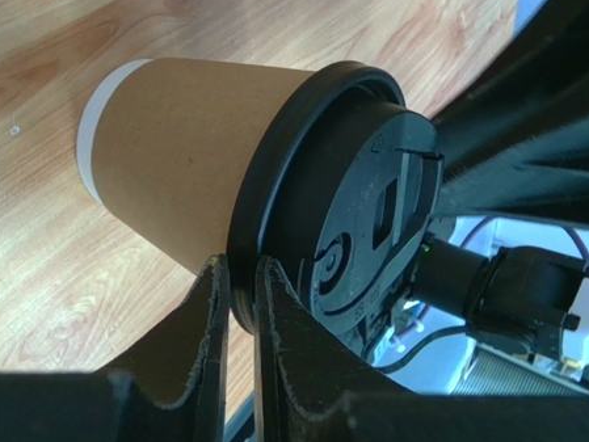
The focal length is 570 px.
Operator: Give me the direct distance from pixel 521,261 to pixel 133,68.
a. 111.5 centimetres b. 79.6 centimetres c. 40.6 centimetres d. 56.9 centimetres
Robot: c
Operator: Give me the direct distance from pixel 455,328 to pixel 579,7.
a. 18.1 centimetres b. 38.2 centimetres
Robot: b
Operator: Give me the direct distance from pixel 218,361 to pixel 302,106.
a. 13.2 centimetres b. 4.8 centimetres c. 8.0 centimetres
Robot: c
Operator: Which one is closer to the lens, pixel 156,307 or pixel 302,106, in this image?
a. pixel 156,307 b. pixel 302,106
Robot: b
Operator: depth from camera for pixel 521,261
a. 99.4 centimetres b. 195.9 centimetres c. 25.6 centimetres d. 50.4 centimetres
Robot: d
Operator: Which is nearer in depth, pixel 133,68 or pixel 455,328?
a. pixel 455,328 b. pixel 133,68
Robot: b
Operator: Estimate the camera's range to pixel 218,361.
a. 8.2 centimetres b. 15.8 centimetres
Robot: a
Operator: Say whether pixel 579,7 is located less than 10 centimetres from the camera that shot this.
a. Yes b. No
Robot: b
